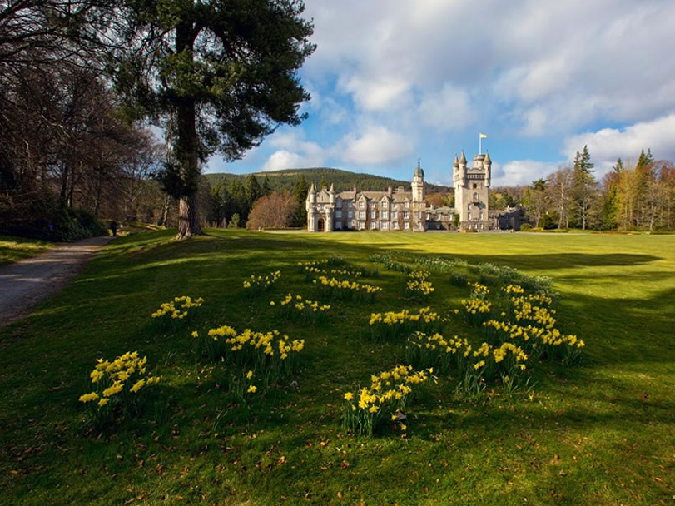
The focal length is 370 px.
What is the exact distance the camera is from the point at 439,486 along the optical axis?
115 inches

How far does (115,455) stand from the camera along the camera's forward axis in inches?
135

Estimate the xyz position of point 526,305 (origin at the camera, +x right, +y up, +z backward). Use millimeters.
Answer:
(3644, -1002, -6816)

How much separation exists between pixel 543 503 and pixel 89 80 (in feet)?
45.4

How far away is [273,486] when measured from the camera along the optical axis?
2992 mm

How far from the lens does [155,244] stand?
61.3 feet

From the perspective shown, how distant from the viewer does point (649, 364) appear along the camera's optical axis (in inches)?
220

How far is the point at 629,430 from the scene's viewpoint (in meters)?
3.63

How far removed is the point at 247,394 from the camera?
4.21 m

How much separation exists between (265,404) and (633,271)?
18.8m

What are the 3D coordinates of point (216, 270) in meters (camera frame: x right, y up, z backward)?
(-3.21, -0.49, -10.60)

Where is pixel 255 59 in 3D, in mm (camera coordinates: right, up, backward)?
(-3269, 7992, -15934)

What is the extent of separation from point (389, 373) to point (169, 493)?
85.7 inches

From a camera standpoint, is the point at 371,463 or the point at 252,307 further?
the point at 252,307

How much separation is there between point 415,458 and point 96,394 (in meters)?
3.00

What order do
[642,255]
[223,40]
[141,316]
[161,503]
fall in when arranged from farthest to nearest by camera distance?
[642,255], [223,40], [141,316], [161,503]

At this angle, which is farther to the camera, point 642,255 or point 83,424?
point 642,255

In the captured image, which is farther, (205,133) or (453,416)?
(205,133)

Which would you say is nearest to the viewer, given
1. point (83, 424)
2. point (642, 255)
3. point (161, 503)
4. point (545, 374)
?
point (161, 503)

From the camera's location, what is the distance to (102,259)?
55.6 ft

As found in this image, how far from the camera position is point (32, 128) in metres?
11.0

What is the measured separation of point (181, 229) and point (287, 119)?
6.87m

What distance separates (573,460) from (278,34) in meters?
16.4
